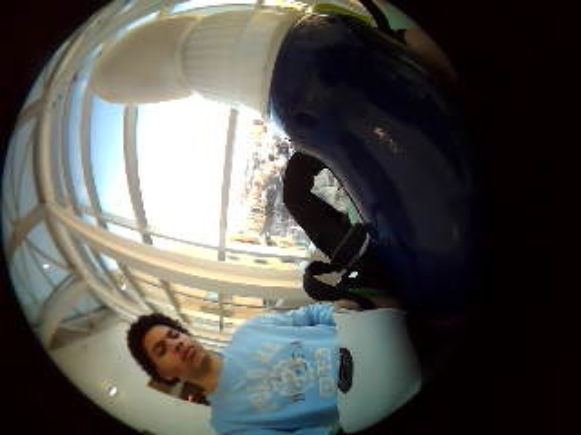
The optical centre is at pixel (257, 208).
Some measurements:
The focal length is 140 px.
Estimate how far from the lens the spot at (133, 247) is.
A: 58 cm B: 273 cm C: 27 cm D: 126 cm
Answer:
D
Can you see whether the spot at (202, 278) or the spot at (276, 327) is farther from the camera?
A: the spot at (202, 278) B: the spot at (276, 327)
Answer:
A
Does the spot at (206, 283) fall at a range of less than 200 cm from the camera?
A: No B: Yes
Answer:
B
So how far away from us is the spot at (309, 225) in this picture?
A: 132 cm B: 67 cm
Answer:
B
In terms of distance to the camera, which is greater: the spot at (300, 196) or the spot at (327, 323)?
A: the spot at (300, 196) B: the spot at (327, 323)
Answer:
A
need distance the spot at (206, 283) to the spot at (133, 247)
A: 99 cm B: 161 cm C: 61 cm
Answer:
A
what is distance between the spot at (309, 225) and the spot at (276, 327)
A: 47 cm B: 89 cm C: 25 cm
Answer:
A
